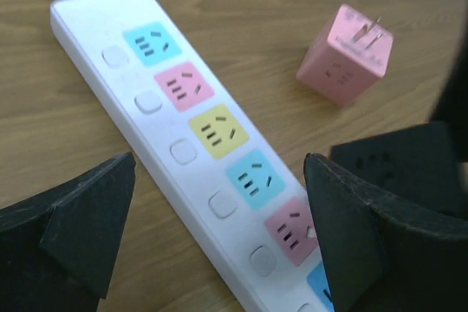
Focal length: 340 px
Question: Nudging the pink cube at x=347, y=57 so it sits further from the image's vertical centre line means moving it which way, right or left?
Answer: right

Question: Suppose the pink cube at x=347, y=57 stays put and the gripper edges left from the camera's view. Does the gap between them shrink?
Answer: no

